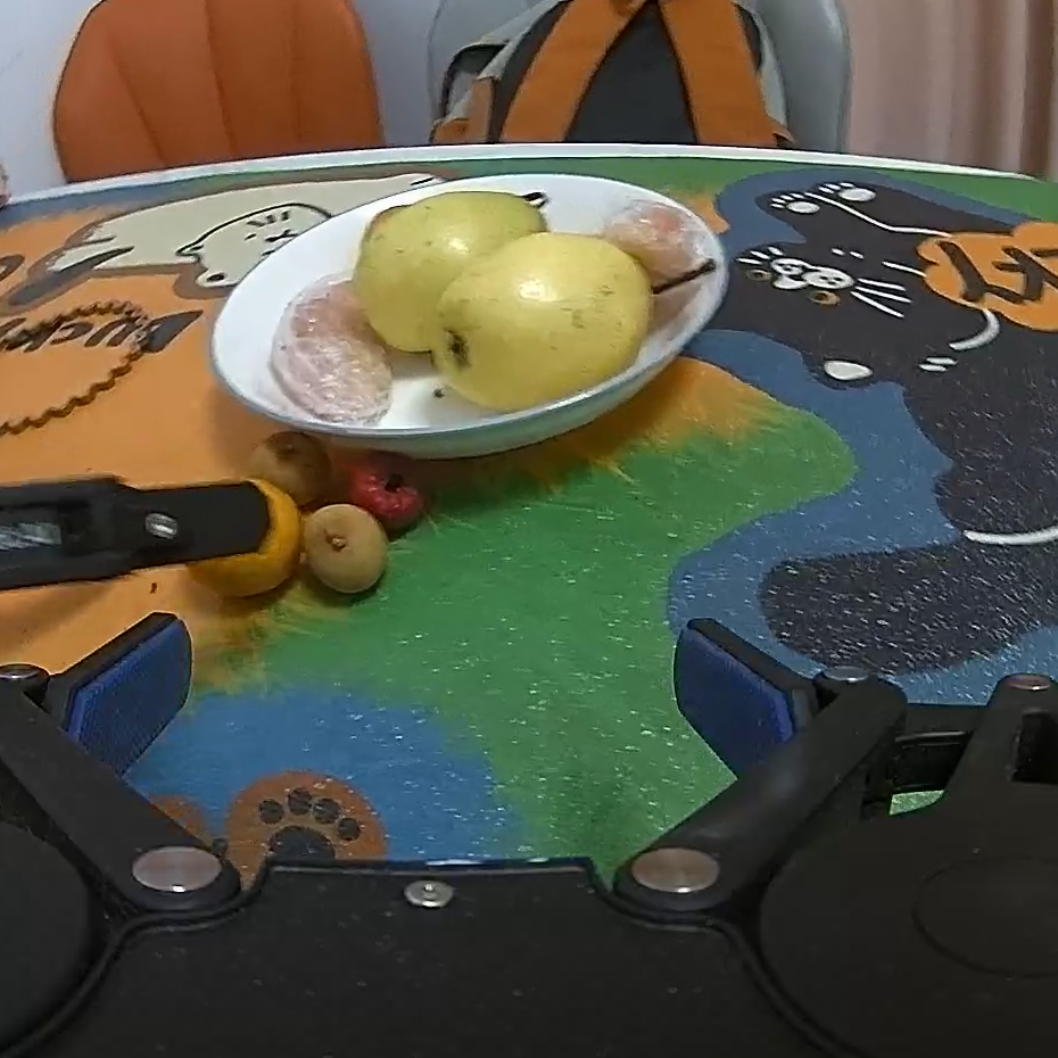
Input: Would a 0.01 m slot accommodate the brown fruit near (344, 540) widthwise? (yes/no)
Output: no
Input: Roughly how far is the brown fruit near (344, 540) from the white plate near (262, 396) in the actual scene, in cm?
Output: 7.7 cm
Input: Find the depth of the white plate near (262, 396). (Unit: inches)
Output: 11.9 in
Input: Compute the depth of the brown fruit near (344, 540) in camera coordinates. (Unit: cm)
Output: 24.9 cm
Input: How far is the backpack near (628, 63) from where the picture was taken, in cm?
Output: 73.6 cm
